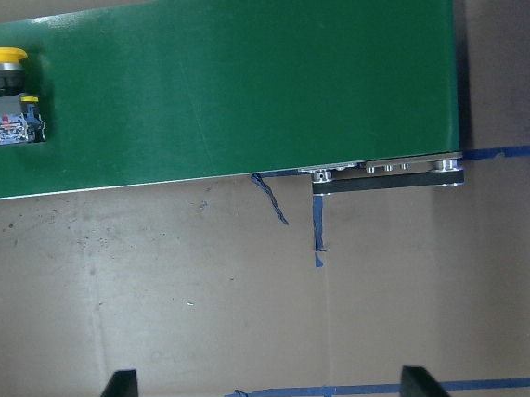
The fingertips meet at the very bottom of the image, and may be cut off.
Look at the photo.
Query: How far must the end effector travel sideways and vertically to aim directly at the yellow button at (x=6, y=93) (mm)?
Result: left by 208; up by 144
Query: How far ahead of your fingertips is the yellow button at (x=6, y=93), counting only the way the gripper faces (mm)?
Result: 224
